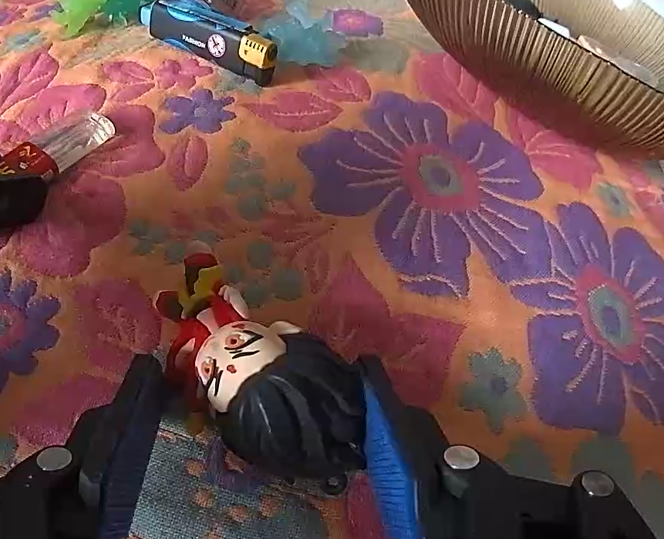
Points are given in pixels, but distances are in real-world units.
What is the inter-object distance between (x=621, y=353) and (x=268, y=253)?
0.143 meters

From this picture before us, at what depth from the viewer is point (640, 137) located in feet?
0.620

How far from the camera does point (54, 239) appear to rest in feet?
0.465

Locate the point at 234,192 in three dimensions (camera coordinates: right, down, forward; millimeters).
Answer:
(-35, -28, 170)

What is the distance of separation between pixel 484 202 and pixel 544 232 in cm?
3.0

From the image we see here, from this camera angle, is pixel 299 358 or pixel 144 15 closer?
pixel 299 358

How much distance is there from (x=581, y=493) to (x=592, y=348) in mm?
107

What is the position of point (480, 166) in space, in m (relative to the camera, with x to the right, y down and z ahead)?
(0.070, -0.046, 0.209)

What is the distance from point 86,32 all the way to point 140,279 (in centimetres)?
18.1

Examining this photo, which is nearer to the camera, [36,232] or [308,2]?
[36,232]

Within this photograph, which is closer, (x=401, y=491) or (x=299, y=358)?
(x=401, y=491)

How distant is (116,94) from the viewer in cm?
19.3

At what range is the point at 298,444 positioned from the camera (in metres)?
0.101

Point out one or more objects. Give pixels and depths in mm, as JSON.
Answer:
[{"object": "doll figurine", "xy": [267, 384], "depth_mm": 101}]

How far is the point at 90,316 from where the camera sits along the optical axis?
0.424 feet

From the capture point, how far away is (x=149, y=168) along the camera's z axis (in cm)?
16.9

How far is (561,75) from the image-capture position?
179mm

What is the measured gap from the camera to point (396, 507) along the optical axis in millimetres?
80
